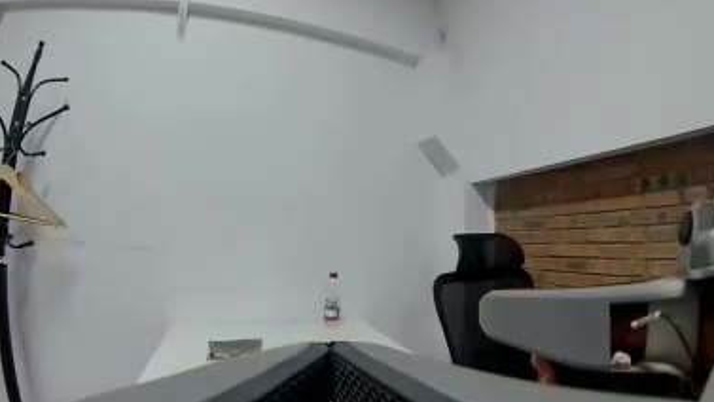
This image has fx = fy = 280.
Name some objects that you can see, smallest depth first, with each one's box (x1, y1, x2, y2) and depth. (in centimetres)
1. black office chair: [434, 233, 536, 379], 105.0 cm
2. small plastic bottle: [324, 271, 341, 324], 114.0 cm

